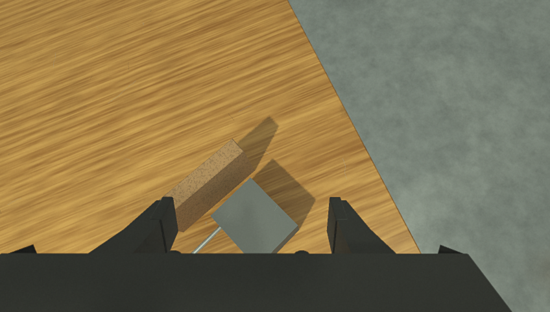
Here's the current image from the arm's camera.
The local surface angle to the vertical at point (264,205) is 90 deg.
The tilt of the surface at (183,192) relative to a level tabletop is 0 deg.
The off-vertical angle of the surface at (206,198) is 0 deg.
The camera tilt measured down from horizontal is 71 deg.
